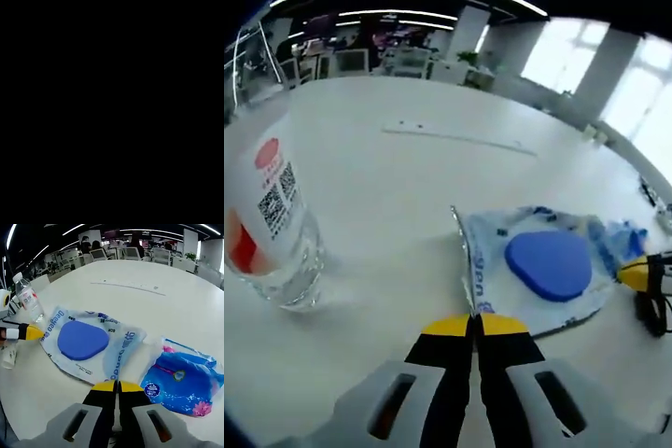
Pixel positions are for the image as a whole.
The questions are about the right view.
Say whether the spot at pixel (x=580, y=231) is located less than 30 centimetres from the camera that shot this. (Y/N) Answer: Y
